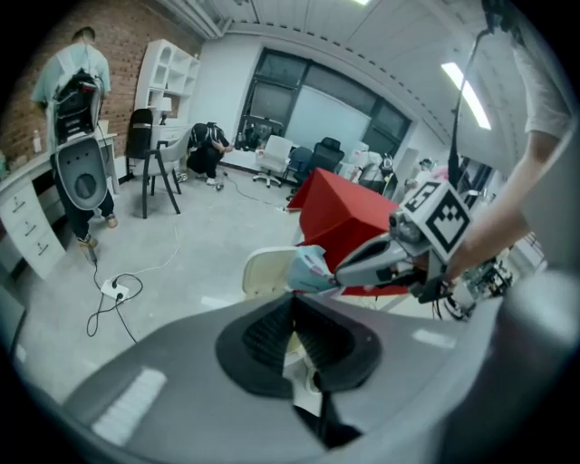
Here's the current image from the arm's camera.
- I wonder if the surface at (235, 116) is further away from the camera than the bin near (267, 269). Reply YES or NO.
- YES
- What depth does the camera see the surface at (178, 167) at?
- 167.6 cm
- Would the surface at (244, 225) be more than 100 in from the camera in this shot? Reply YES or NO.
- NO
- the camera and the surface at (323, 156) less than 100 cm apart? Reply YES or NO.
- NO
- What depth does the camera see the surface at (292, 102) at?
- 217.3 cm
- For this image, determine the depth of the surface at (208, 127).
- 137.5 cm
